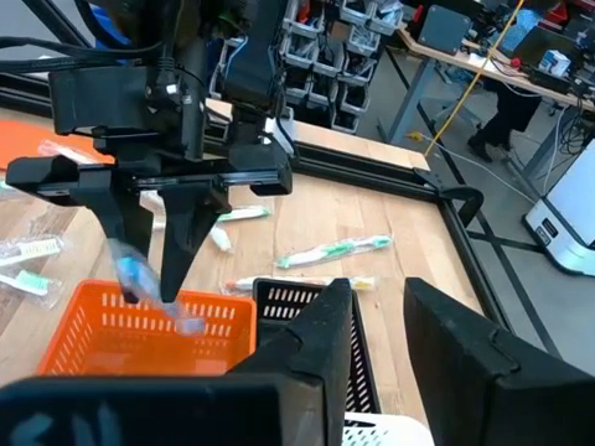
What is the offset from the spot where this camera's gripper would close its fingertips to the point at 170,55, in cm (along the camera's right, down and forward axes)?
(-9.1, -11.2, 12.1)

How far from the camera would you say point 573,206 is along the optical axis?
217.7 centimetres

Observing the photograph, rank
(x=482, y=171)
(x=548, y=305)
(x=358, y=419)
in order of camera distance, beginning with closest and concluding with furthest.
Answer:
(x=358, y=419)
(x=548, y=305)
(x=482, y=171)

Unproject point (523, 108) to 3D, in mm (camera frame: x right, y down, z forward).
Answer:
(1711, -869, 2868)

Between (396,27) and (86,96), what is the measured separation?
206.2 cm

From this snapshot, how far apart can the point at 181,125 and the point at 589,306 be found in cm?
248.1

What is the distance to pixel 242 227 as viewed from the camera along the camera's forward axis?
54.4cm

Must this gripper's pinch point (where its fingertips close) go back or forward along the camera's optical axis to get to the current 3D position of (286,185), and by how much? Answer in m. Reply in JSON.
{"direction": "forward", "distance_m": 0.163}

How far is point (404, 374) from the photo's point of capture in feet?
1.41

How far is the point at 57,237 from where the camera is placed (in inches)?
17.33

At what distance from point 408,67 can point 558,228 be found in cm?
249.9

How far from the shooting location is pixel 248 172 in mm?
250

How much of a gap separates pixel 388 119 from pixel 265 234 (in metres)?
2.64

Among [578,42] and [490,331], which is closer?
[490,331]

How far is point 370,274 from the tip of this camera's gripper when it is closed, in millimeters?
440

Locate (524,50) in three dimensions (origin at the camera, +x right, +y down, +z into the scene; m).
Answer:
(1.421, -1.083, 2.366)

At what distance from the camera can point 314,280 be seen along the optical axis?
1.648 feet

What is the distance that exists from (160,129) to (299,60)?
78.11 inches

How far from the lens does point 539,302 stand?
76.07 inches

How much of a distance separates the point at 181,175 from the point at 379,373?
30.1 cm

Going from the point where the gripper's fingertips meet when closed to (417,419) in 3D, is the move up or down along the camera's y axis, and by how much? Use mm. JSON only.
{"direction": "down", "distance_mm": 181}

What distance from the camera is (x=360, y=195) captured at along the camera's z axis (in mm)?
679

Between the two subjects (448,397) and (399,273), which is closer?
(448,397)

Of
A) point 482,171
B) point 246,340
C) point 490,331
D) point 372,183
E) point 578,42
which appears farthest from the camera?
point 482,171

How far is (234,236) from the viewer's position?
52.7 cm

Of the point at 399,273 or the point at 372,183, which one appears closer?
the point at 399,273

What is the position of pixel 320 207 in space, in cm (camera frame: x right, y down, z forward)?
(3.7, -2.4, 62.1)
